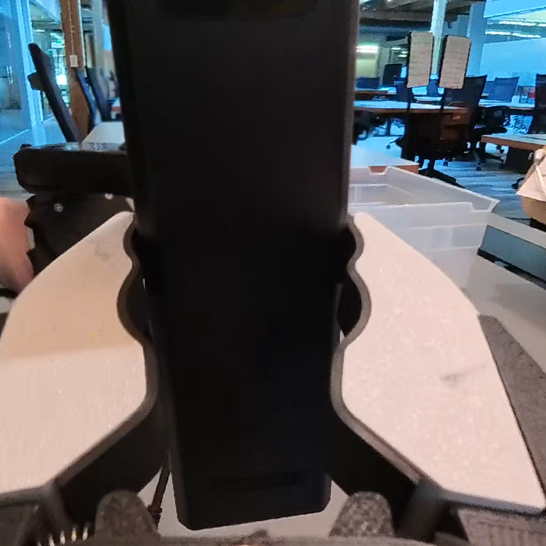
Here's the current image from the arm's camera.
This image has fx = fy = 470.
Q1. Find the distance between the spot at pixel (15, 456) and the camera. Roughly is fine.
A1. Approximately 7 centimeters

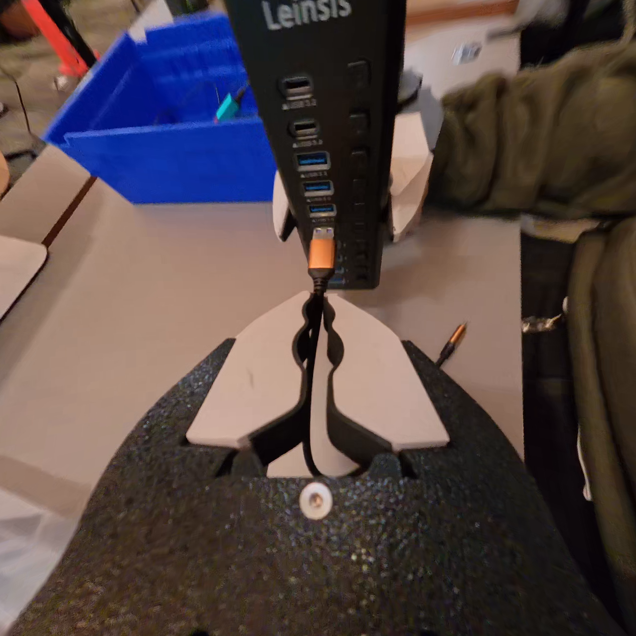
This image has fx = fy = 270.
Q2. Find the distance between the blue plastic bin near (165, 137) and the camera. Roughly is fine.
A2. Approximately 26 centimeters

